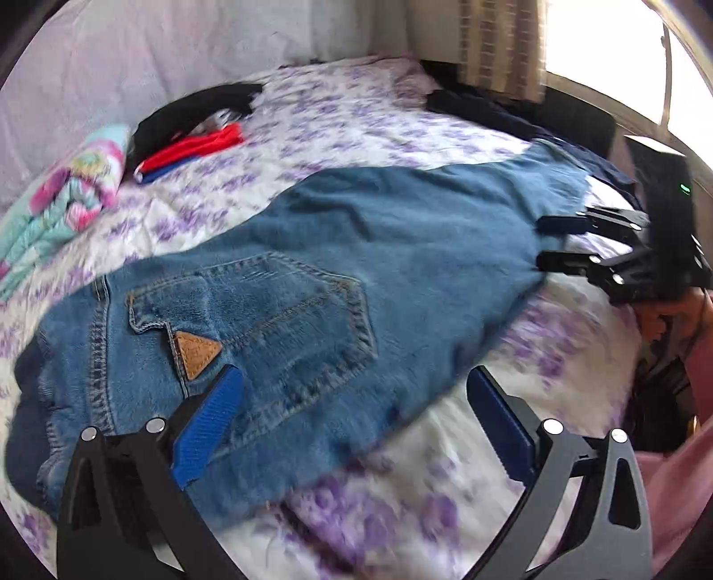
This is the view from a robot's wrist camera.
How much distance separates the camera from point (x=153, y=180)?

It's 33.8 centimeters away.

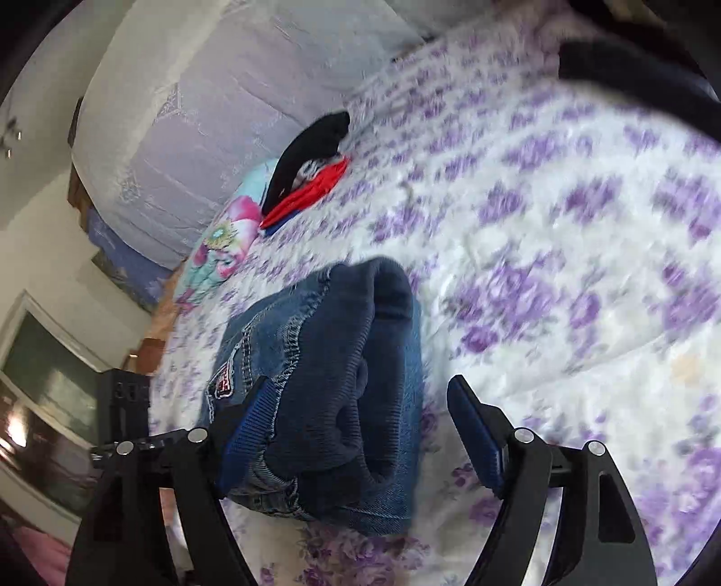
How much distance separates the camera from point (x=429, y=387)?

It's 13.9 centimeters away.

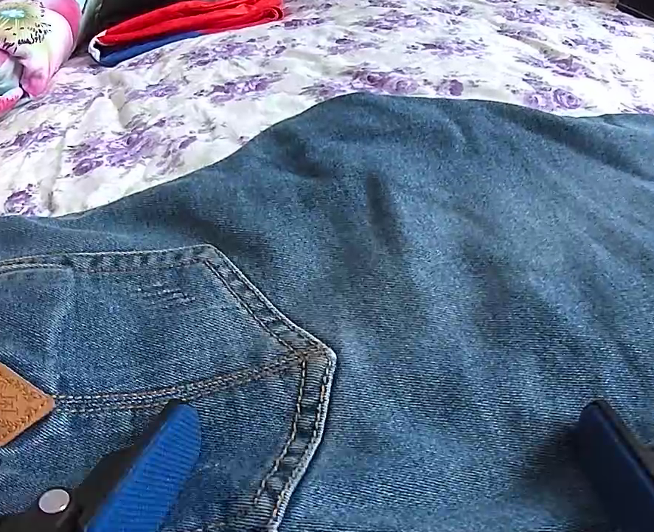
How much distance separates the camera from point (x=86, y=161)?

It's 23.5 centimeters away.

